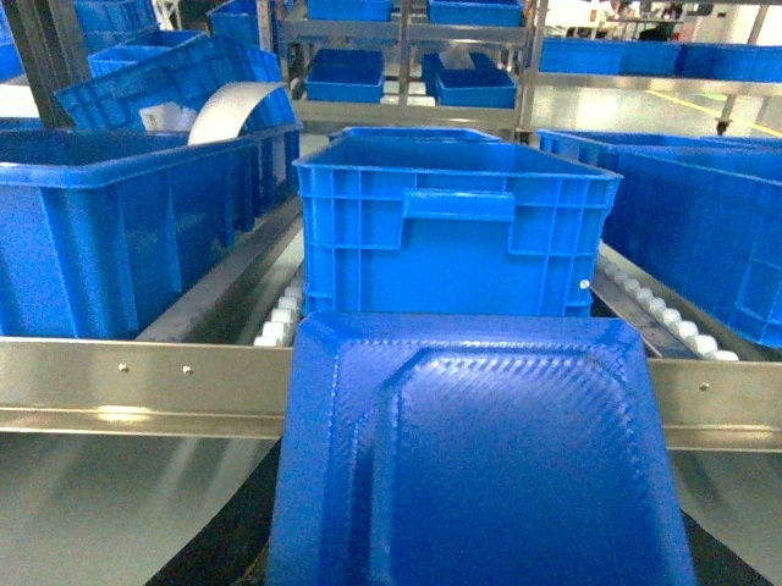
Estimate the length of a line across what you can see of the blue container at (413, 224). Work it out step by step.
Real size ≈ 29.0 cm
Edge pixels: (304, 222), (601, 228)
Size in pixels = √((601 - 304)² + (228 - 222)²) = 297 px
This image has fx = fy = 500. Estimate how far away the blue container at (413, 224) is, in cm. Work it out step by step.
Distance = focal length · real size / size in pixels = 500 · 29.0 / 297 = 48.8 cm
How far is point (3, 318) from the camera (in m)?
0.415
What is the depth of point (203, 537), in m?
0.072
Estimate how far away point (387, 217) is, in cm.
47.0
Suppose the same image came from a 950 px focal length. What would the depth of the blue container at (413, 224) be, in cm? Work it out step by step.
Distance = focal length · real size / size in pixels = 950 · 29.0 / 297 = 92.8 cm
